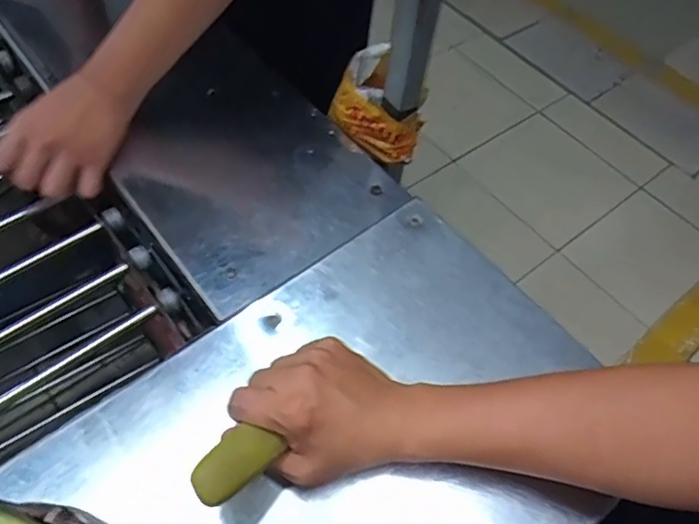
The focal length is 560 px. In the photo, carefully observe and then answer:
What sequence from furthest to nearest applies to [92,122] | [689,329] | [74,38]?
1. [689,329]
2. [74,38]
3. [92,122]

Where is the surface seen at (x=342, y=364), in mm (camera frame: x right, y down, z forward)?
(-5, 74, 405)

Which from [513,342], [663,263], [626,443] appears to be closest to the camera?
[626,443]

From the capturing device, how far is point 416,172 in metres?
1.713

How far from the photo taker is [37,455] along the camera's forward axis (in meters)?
0.409

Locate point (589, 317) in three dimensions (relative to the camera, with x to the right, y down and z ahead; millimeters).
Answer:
(639, 148, 1499)

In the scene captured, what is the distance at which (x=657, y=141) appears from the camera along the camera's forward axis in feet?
5.731

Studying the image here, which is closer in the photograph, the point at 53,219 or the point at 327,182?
the point at 327,182

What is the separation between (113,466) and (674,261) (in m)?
1.595

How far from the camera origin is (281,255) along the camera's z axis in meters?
0.517

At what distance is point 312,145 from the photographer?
608mm

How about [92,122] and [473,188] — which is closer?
[92,122]

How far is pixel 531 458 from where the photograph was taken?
1.229ft

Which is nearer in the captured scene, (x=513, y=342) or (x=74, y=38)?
(x=513, y=342)

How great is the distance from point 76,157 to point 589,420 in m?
0.488

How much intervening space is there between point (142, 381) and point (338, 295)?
0.571 ft

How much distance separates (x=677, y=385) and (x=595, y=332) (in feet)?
4.105

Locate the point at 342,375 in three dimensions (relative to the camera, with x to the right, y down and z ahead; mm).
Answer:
(-5, 80, 396)

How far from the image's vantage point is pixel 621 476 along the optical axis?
0.348m

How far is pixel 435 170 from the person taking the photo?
1.684 meters

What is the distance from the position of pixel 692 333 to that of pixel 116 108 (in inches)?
56.12

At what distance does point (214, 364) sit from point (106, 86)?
11.63 inches

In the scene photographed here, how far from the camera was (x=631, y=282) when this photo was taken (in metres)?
1.587
